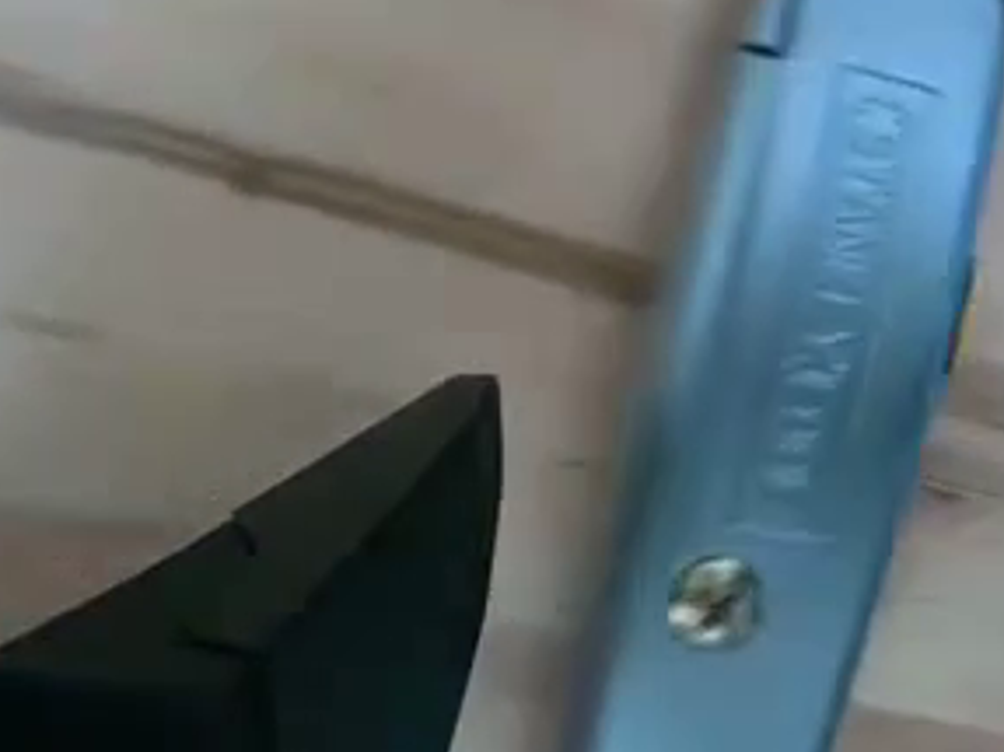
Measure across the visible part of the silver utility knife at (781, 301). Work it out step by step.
Physical size: about 2.7 cm
Opposite edges: (680, 272), (952, 351)
Apparent size = sqrt((952 - 680)^2 + (351 - 272)^2) = 283 px
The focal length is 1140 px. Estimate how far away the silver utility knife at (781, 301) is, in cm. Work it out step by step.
Depth = focal length * physical size / apparent size = 1140 * 2.7 / 283 = 10.9 cm
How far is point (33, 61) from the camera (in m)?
0.098
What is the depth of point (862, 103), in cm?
10.3
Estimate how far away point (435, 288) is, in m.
0.107
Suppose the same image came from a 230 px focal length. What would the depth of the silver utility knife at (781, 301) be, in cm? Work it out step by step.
Depth = focal length * physical size / apparent size = 230 * 2.7 / 283 = 2.2 cm
